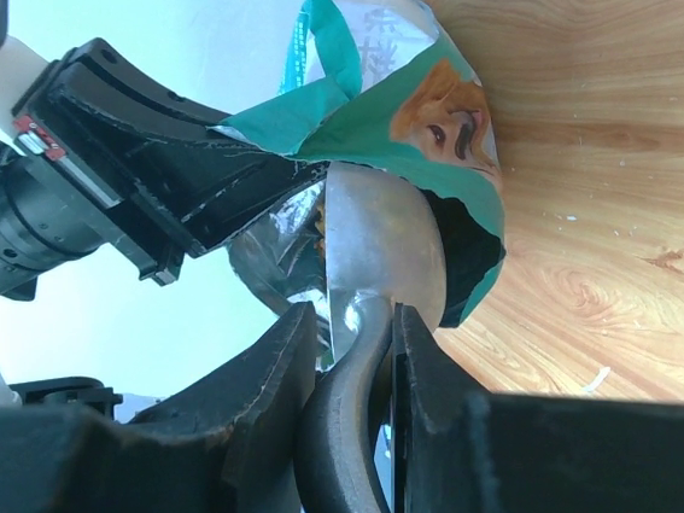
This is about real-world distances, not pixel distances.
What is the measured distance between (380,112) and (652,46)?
0.499 ft

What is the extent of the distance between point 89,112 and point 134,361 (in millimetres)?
743

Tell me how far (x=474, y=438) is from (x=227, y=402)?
0.05 metres

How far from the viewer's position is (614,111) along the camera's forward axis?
287mm

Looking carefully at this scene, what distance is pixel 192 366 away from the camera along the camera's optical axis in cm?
91.0

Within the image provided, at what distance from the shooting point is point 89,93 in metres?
0.21

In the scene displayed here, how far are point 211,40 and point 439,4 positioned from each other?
44.5 cm

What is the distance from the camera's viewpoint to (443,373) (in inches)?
3.57

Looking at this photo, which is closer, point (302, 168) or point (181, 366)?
point (302, 168)

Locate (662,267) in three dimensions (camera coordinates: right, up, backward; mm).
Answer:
(173, -6, -270)

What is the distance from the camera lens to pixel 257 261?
0.29m

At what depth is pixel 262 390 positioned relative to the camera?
0.282 ft

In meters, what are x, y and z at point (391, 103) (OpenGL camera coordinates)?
(0.023, 0.071, -0.238)

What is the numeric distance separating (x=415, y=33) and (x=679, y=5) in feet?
0.43

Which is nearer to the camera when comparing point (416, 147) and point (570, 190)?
point (416, 147)

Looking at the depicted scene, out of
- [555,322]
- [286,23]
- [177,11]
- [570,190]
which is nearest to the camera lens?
[570,190]

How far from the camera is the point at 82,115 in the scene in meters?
0.21

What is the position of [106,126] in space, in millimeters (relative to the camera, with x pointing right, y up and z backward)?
(-99, 55, -221)

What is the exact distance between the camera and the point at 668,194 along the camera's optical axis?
261 millimetres

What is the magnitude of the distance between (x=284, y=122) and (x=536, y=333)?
25.8cm

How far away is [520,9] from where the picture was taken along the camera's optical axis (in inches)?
13.92

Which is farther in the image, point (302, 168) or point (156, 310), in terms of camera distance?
point (156, 310)

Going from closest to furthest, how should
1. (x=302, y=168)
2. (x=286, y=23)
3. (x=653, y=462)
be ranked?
(x=653, y=462), (x=302, y=168), (x=286, y=23)
